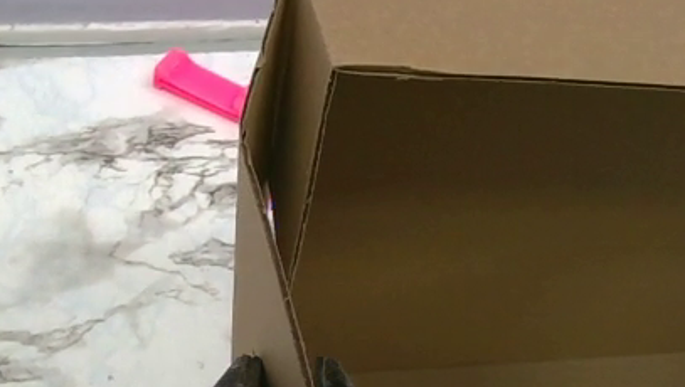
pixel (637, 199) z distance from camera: 22.2 cm
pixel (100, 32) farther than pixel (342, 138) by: 30.9 cm
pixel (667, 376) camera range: 31.0 cm
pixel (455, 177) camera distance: 20.2 cm
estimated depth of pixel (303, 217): 16.1 cm
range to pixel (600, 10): 16.2 cm
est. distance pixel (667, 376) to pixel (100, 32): 39.8 cm
